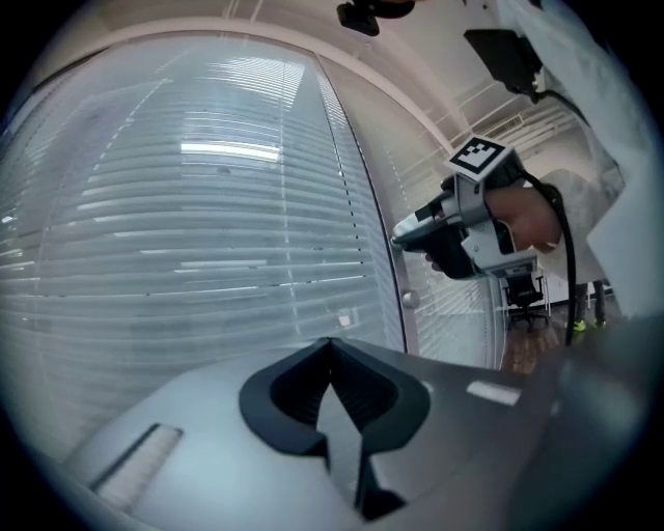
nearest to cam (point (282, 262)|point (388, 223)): point (282, 262)
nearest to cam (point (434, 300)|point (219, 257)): point (219, 257)
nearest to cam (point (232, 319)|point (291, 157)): point (232, 319)
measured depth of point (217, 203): 0.140 m
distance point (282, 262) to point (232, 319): 0.075 m
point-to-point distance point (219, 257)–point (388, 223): 0.246 m
